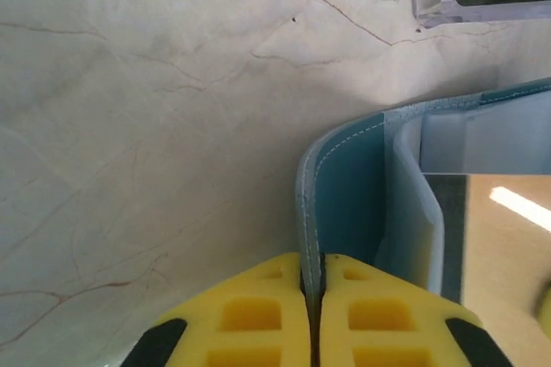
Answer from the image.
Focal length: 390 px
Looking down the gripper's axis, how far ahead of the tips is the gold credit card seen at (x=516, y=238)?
15 millimeters
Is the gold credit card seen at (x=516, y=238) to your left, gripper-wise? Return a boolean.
false
